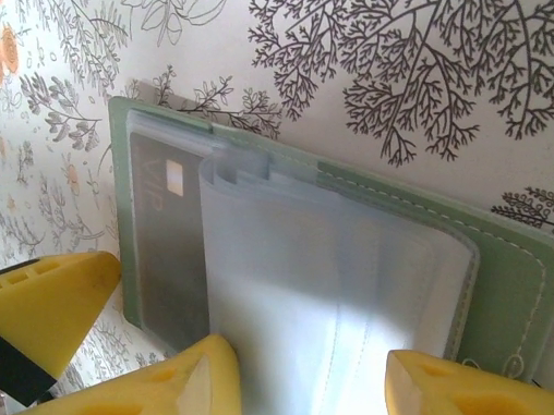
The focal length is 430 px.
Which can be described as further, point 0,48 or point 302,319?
point 0,48

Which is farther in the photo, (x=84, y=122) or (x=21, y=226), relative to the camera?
(x=21, y=226)

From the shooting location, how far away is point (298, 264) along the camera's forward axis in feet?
0.34

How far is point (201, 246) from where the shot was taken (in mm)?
142

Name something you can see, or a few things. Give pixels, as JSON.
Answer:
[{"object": "loose clear sleeves", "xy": [323, 275]}]

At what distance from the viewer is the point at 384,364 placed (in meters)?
0.10

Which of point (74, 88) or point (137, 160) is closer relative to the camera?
point (137, 160)

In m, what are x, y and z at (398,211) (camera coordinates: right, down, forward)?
(0.026, 0.001, 0.089)

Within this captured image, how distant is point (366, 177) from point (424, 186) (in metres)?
0.01

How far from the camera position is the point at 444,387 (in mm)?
71

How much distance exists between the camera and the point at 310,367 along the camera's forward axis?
11.1 cm

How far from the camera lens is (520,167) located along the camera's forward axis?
3.02 inches

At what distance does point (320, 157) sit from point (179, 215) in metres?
0.06

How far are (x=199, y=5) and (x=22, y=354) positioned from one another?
167mm

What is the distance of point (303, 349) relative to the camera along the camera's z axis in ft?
0.36

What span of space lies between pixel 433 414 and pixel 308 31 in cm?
8.8

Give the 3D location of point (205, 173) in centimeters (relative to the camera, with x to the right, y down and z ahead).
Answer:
(-2.1, -1.0, 12.7)

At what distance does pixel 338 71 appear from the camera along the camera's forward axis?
0.10 m
